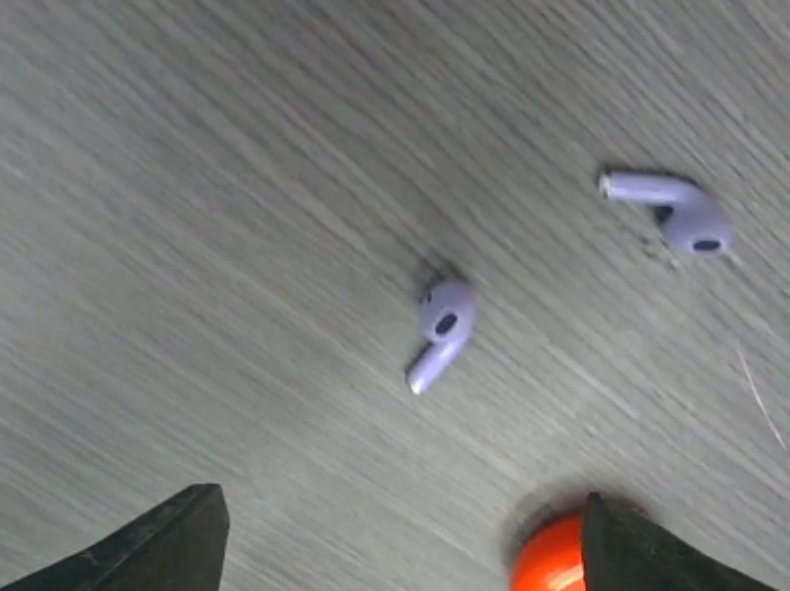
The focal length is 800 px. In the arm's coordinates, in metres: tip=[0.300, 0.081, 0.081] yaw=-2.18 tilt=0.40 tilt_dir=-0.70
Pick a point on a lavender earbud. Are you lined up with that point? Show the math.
Lavender earbud: pixel (691, 219)
Going straight down, the gripper lands at: (393, 356)
Offset right in the image ≈ 0.069 m
Offset up in the image ≈ 0.039 m
Image right, in the arm's axes = (cos(yaw), sin(yaw)) = (cos(-2.18), sin(-2.18)) = (-0.572, -0.820)
Image up, in the arm's axes = (-sin(yaw), cos(yaw)) = (0.820, -0.572)
Move = offset right × image right + offset up × image up = 0.069 × (-0.572, -0.820) + 0.039 × (0.820, -0.572) = (-0.007, -0.079) m
Target = tip + move = (0.300, 0.081) + (-0.007, -0.079) = (0.293, 0.002) m
Distance to move = √((-0.007)² + (-0.079)²) = 0.079 m
Lined up (within 0.02 m)? 0.079 ≥ 0.02, so no
